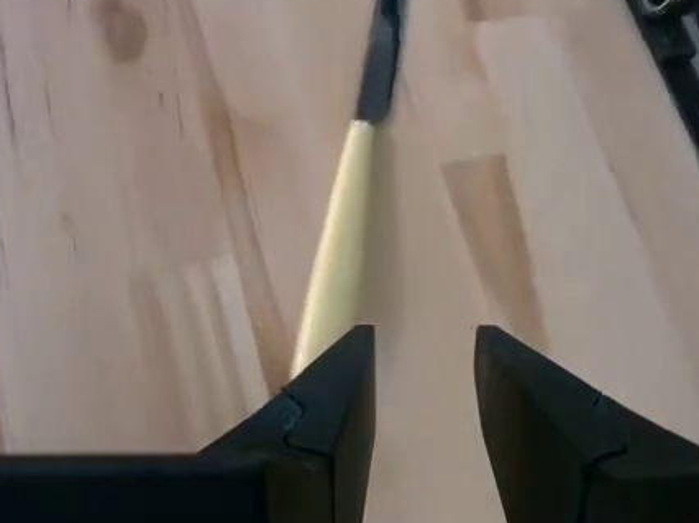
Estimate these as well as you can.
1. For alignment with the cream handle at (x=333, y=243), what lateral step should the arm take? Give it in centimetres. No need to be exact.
Left by 3 centimetres
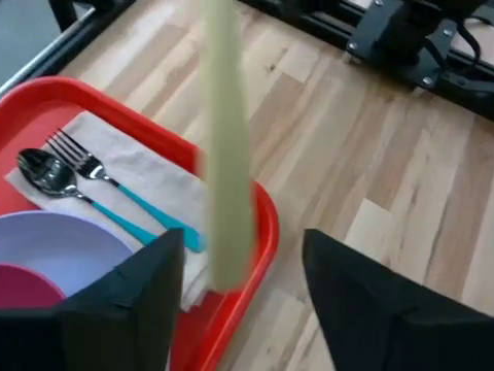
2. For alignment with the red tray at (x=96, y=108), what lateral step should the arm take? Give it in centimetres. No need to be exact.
Left by 16 centimetres
